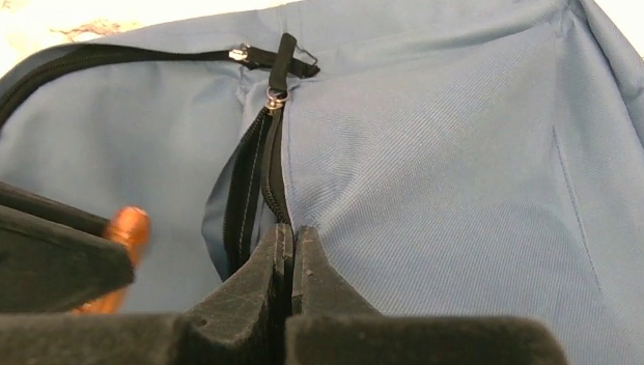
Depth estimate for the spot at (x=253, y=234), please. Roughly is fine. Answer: 25cm
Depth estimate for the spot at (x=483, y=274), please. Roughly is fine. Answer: 21cm
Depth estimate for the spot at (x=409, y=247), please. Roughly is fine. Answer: 22cm
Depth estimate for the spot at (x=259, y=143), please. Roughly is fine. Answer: 24cm
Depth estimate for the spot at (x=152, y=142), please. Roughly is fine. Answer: 28cm
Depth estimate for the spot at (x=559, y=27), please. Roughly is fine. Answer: 26cm
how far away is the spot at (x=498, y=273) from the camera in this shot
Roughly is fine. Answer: 21cm
